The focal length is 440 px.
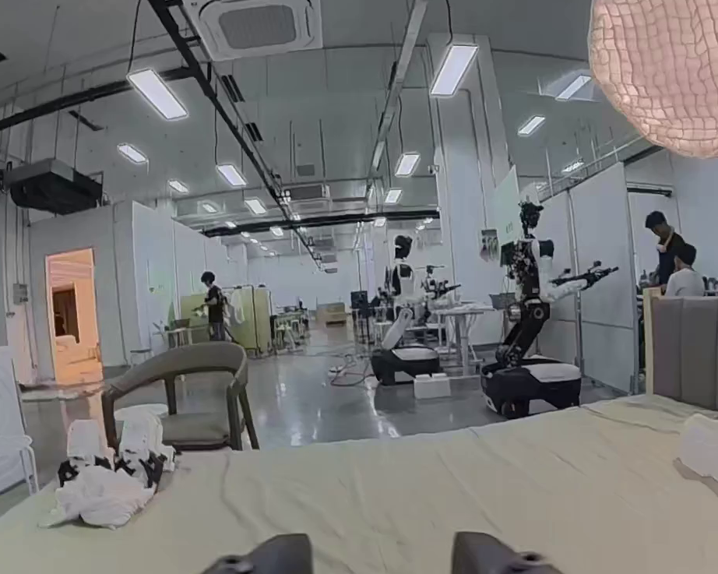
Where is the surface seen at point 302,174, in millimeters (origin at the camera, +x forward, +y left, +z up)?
(9075, 1182, 2363)

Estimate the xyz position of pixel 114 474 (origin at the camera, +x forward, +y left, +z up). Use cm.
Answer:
(86.3, 57.9, -41.8)

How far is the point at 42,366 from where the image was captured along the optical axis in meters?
6.399

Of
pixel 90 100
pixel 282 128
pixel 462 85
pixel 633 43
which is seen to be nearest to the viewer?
pixel 633 43

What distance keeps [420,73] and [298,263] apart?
4.009 meters

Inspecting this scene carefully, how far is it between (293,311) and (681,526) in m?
7.299

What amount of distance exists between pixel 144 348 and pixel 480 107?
6.655 meters

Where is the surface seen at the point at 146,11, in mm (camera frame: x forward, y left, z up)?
(4783, 2821, 3755)

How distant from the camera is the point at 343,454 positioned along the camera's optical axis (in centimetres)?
113.8

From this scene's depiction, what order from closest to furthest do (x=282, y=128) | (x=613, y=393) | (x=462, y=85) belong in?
(x=613, y=393), (x=462, y=85), (x=282, y=128)

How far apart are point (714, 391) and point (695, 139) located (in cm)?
94.9

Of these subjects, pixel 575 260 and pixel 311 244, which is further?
pixel 311 244

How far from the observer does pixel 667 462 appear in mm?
775

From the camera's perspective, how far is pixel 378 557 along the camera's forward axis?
0.610 meters

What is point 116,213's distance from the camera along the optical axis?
686.0 centimetres

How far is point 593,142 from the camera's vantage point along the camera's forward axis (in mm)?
8405

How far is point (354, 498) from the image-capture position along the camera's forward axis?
0.842 metres

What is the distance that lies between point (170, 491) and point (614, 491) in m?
1.002

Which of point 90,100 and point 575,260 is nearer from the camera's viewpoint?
point 575,260

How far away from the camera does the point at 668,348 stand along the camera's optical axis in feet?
4.081

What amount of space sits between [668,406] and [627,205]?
6.905 ft

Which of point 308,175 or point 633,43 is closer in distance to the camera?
point 633,43

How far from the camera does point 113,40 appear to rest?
525.6cm
